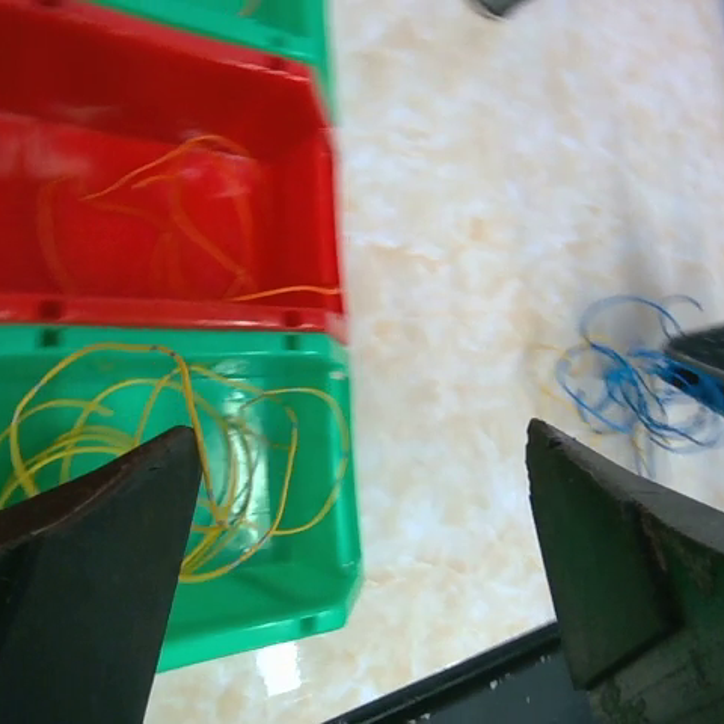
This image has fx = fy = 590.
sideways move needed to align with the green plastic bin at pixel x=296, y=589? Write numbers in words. Left twenty-seven millimetres
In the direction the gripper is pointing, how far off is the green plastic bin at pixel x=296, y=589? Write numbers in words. Eight millimetres
